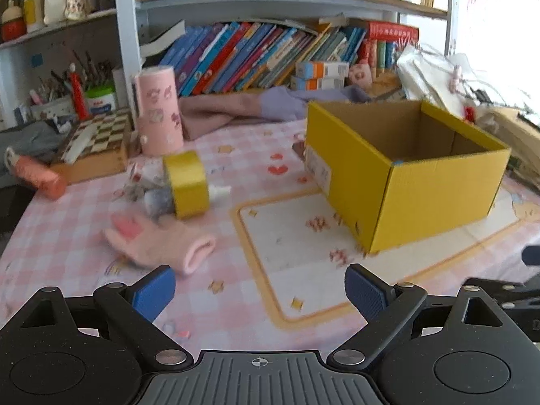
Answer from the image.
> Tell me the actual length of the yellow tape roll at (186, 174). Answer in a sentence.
I'd say 7.8 cm.
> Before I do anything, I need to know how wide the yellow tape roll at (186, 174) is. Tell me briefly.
Something like 4.1 cm.
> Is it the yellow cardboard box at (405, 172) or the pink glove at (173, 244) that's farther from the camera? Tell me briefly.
the pink glove
